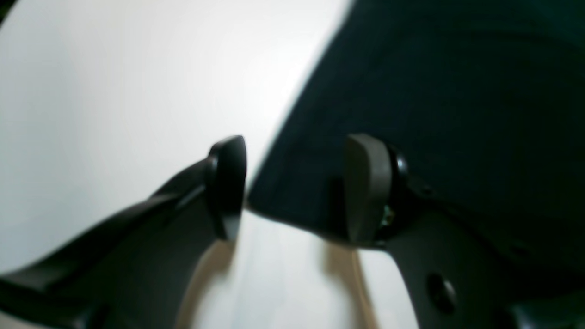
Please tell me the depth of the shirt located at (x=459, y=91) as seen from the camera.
157 millimeters
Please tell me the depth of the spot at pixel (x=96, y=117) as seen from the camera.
158 millimeters
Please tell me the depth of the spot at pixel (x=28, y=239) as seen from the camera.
142 millimeters
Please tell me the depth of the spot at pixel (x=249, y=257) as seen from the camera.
133 millimeters
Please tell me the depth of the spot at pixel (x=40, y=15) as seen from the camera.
185 millimeters
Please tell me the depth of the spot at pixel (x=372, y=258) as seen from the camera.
129 millimeters
